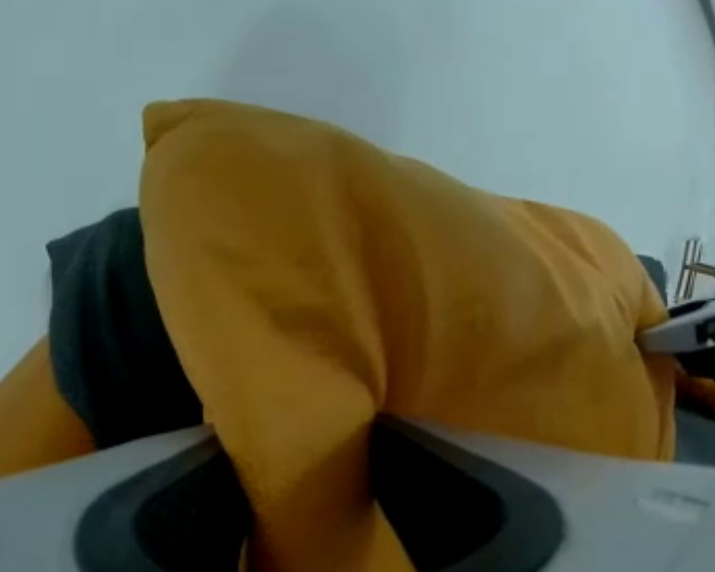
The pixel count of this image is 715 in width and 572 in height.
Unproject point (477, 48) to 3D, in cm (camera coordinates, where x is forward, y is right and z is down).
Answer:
(34.8, 17.1, -30.9)

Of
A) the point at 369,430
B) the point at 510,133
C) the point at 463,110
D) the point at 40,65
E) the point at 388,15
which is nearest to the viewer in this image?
the point at 369,430

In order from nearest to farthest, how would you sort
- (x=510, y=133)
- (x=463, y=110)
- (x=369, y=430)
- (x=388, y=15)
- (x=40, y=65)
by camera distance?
1. (x=369, y=430)
2. (x=40, y=65)
3. (x=388, y=15)
4. (x=463, y=110)
5. (x=510, y=133)

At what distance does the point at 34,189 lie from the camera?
17.5 centimetres

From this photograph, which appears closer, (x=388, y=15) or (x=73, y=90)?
(x=73, y=90)

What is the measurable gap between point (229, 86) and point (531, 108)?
0.44 metres

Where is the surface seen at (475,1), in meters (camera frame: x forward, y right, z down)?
(0.326, 0.177, -0.378)

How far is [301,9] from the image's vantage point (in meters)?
0.24

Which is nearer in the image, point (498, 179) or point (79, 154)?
point (79, 154)

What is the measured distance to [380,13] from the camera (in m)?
0.28

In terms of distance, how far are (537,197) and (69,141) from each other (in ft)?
2.02

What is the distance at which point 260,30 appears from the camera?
0.749 feet

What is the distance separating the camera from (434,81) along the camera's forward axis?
1.088 feet

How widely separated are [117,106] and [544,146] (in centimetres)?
57.9

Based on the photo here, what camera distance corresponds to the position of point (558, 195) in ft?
1.68

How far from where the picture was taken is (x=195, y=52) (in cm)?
21.0

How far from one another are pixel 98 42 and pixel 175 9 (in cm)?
7.5

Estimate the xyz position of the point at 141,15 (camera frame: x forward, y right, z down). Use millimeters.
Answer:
(174, -178, -237)

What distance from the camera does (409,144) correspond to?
1.113 ft

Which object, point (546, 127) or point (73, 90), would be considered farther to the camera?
point (546, 127)

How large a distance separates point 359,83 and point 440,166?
0.14 m

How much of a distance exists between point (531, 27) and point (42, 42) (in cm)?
63.6

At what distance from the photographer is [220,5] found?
0.20 metres
